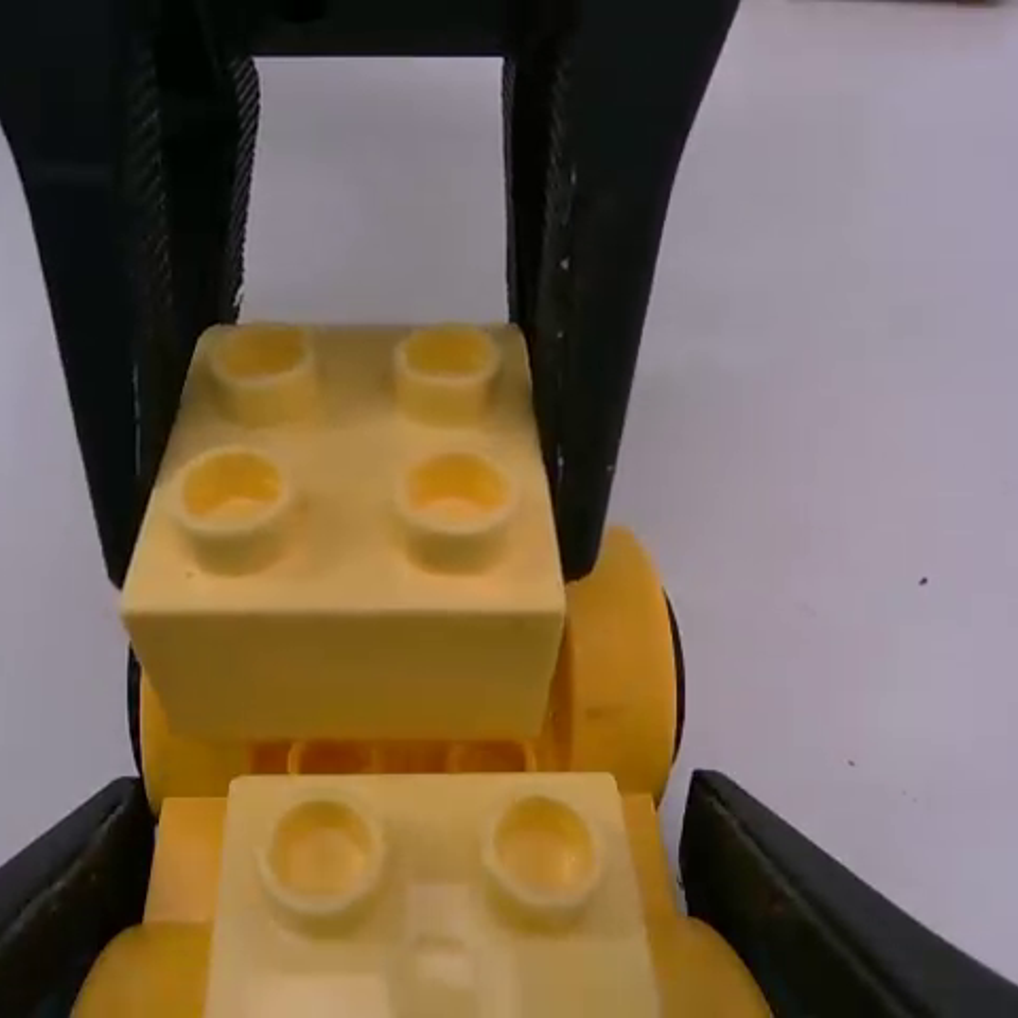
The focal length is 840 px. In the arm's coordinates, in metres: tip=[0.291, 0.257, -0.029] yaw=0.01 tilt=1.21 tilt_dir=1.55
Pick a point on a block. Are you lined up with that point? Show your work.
Block: pixel (344, 573)
Going straight down, the gripper lands at: (422, 823)
Offset right in the picture ≈ -0.009 m
Offset up in the picture ≈ 0.004 m
Picture right, in the arm's axes = (cos(yaw), sin(yaw)) = (cos(0.01), sin(0.01)) = (1.000, 0.010)
Picture up, in the arm's axes = (-sin(yaw), cos(yaw)) = (-0.010, 1.000)
Move = offset right × picture right + offset up × picture up = -0.009 × (1.000, 0.010) + 0.004 × (-0.010, 1.000) = (-0.009, 0.004) m
New position = tip + move = (0.291, 0.257) + (-0.009, 0.004) = (0.282, 0.261) m
Distance to move = √((-0.009)² + 0.004²) = 0.010 m
Lined up (within 0.02 m)? 0.010 < 0.02, so yes
